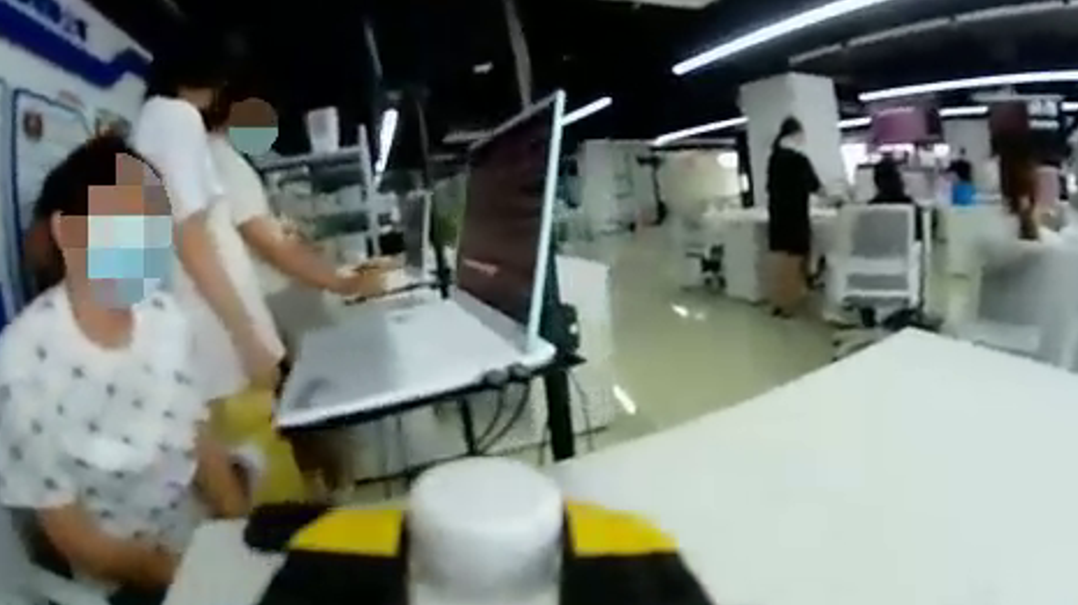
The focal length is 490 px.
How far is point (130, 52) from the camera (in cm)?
213.6
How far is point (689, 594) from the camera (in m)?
0.07
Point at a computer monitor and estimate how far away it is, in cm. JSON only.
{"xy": [506, 242], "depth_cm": 52.2}
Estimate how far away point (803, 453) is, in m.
0.42
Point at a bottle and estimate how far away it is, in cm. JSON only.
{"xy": [490, 529], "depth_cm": 9.4}
